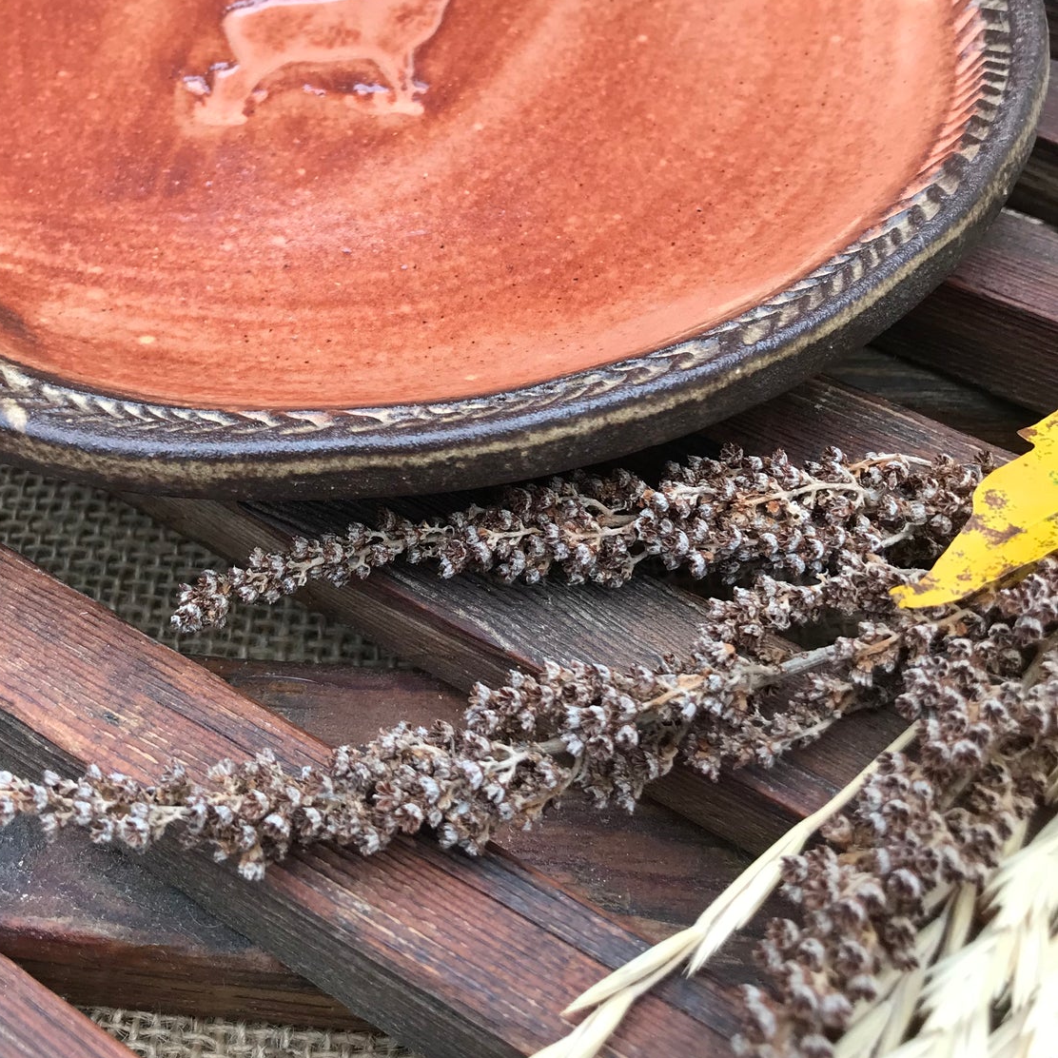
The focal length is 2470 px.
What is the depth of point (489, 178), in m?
0.371
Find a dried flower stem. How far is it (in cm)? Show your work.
Location: (630, 526)
Endpoints: (184, 587), (976, 482)
Apparent size = sqrt((976 - 184)^2 + (587 - 482)^2) = 799 px
Actual size: about 10.4 cm
Distance = focal length * actual size / apparent size = 2470 * 10.4 / 799 = 32.2 cm
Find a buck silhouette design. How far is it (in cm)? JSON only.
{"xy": [347, 18], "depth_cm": 40.7}
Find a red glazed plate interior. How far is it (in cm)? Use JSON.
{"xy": [357, 49], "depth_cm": 40.0}
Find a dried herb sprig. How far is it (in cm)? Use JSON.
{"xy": [505, 734], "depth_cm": 30.5}
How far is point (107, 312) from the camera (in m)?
0.352
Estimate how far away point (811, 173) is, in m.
0.360
